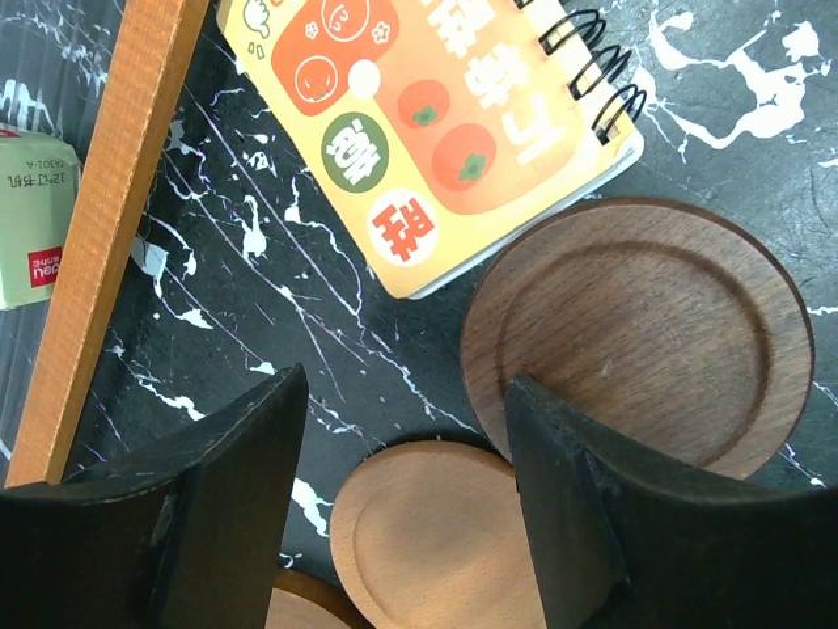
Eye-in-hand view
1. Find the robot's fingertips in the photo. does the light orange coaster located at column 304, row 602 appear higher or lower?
Lower.
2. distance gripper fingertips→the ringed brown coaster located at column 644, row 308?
69 mm.
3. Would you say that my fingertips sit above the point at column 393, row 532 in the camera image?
Yes.
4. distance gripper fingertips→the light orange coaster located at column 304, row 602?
109 mm.
